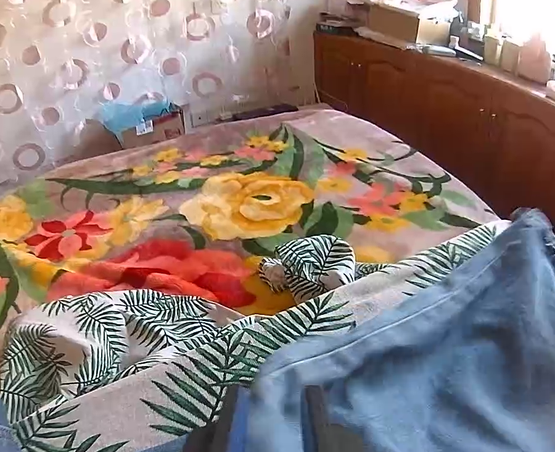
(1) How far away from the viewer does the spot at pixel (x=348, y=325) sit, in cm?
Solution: 25.3 centimetres
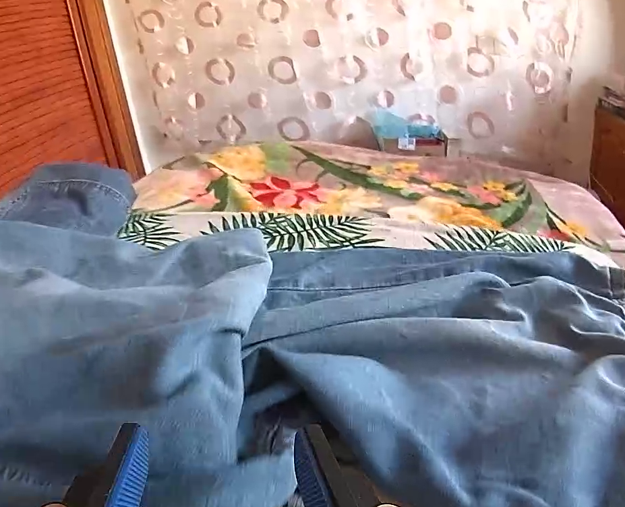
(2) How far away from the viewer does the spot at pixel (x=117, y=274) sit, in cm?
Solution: 23.2 centimetres
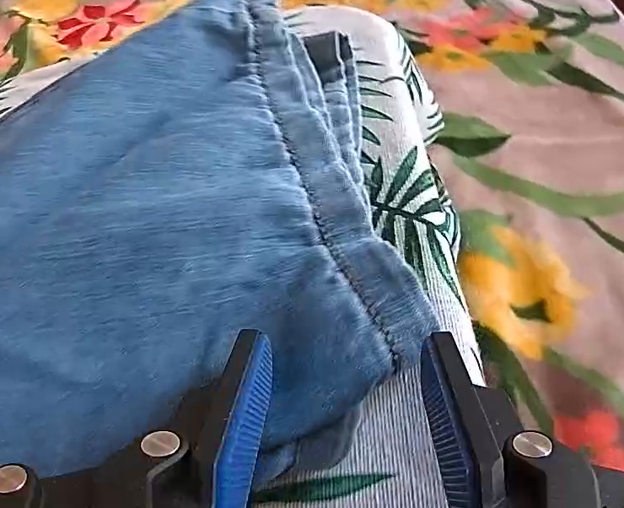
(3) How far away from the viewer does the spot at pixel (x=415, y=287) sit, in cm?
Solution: 14.0 centimetres
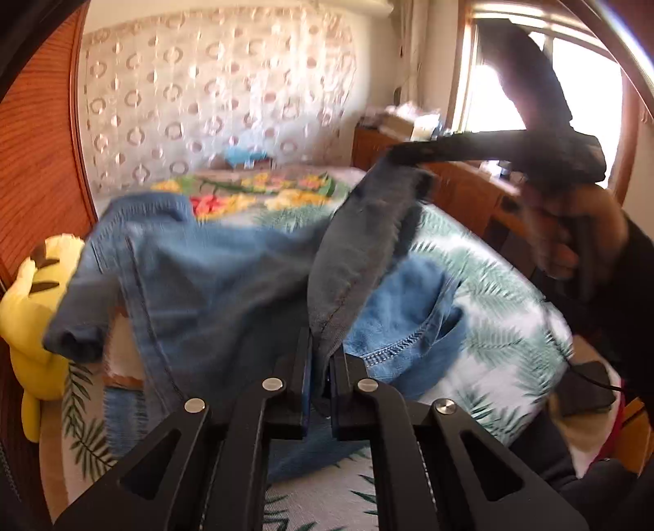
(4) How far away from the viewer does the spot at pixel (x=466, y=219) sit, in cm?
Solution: 129.9 centimetres
